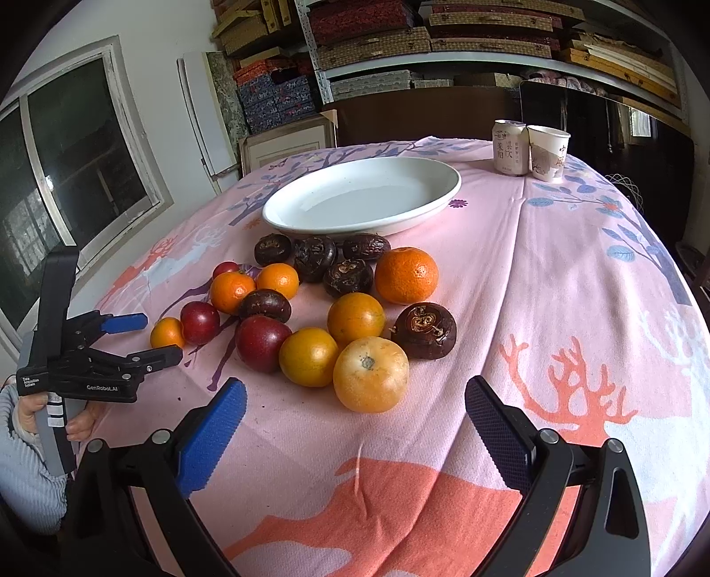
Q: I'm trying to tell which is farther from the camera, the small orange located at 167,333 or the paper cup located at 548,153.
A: the paper cup
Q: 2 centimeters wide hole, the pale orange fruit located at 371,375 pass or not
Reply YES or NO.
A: NO
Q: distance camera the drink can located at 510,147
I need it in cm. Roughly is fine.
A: about 33 centimeters
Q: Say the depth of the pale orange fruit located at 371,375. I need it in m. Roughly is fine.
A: about 0.13 meters
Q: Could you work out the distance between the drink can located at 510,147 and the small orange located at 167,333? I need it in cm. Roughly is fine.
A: about 51 centimeters
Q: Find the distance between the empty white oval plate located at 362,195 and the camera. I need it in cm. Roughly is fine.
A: about 37 centimeters
